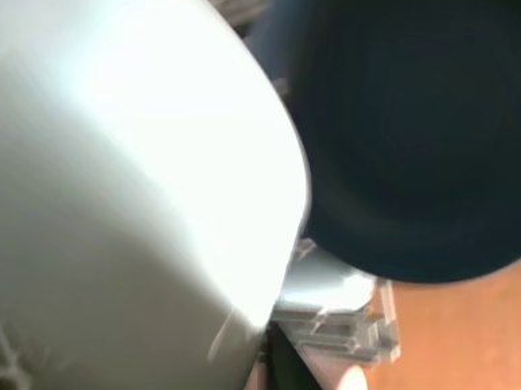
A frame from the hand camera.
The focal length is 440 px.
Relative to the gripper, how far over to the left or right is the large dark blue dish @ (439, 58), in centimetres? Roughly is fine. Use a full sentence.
The sideways correction needed to align the end effector with the large dark blue dish @ (439, 58) is 12 centimetres right.

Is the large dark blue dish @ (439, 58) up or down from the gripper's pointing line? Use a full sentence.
In gripper coordinates, the vertical direction toward the large dark blue dish @ (439, 58) is up.

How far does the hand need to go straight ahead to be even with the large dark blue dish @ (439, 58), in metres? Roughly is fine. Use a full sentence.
Moving straight along its axis, the tool tip reaches the level of the large dark blue dish @ (439, 58) after 0.18 metres.

